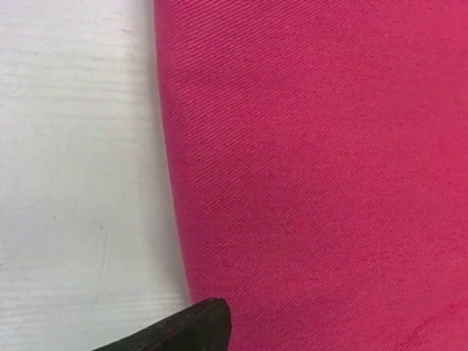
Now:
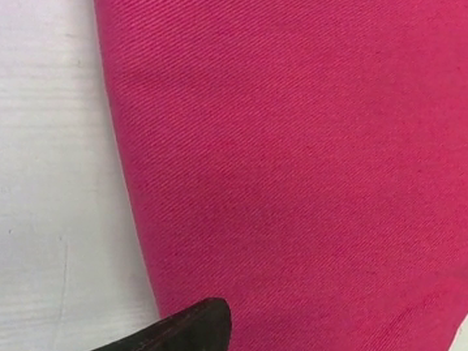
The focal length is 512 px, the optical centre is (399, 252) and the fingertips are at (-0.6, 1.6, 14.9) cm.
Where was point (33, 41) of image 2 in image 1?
[91, 34]
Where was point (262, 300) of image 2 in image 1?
[293, 300]
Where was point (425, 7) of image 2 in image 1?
[467, 23]
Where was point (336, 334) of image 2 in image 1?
[361, 338]
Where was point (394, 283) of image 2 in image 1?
[419, 291]
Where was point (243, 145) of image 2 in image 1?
[284, 147]
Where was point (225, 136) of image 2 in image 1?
[268, 137]
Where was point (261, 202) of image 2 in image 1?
[298, 204]
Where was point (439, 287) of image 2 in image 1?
[462, 298]
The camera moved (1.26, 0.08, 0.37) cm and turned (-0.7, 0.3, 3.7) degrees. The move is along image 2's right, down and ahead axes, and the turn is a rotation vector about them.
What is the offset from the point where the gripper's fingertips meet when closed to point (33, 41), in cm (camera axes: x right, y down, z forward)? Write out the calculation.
Match in image 1: (91, 34)
Lens distortion: small
With the camera's turn undone = (91, 34) rotated by (0.7, -0.3, -3.7) degrees = (72, 46)
Shift in x = 72 - 33 = 39 px
Pixels from centre = 72 - 399 = -327 px
Depth = (focal length · move right - pixels from centre · move ahead) / shift = (512 · 1.26 - (-327) · 0.37) / 39 = (645.12 - (-120.99)) / 39 = 766.11 / 39 = 19.6 cm
Right of the camera ≈ -14.3 cm
Down from the camera ≈ -8.2 cm
From the fingertips = (right, down, depth) - fingertips = (-14.3, -8.2, 19.6) - (-0.6, 1.6, 14.9) = (-13.7, -9.8, 4.7) cm
Between the fingers? no
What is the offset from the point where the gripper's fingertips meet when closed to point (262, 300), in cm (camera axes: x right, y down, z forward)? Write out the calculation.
Match in image 1: (293, 300)
Lens distortion: small
With the camera's turn undone = (293, 300) rotated by (0.7, -0.3, -3.7) degrees = (293, 301)
Shift in x = 293 - 262 = 31 px
Pixels from centre = 293 - 399 = -106 px
Depth = (focal length · move right - pixels from centre · move ahead) / shift = (512 · 1.26 - (-106) · 0.37) / 31 = (645.12 - (-39.22)) / 31 = 684.34 / 31 = 22.1 cm
Right of the camera = (x - centre x) · depth / focal length = (262 - 399) · 22.1 / 512 = -5.9 cm
Down from the camera = (y - centre y) · depth / focal length = (300 - 252) · 22.1 / 512 = 2.1 cm
From the fingertips = (right, down, depth) - fingertips = (-5.9, 2.1, 22.1) - (-0.6, 1.6, 14.9) = (-5.3, 0.5, 7.2) cm
Between the fingers? no
